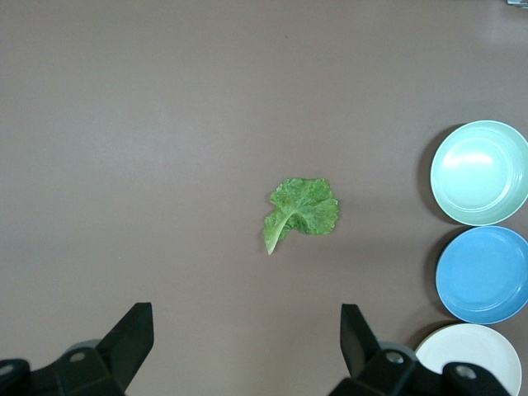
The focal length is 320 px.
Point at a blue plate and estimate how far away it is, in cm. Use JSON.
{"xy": [483, 266], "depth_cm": 63.5}
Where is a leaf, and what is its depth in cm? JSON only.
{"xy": [305, 202], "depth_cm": 61.2}
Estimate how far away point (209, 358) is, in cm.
65.6
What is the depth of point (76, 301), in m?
0.640
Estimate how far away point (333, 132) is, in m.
0.613
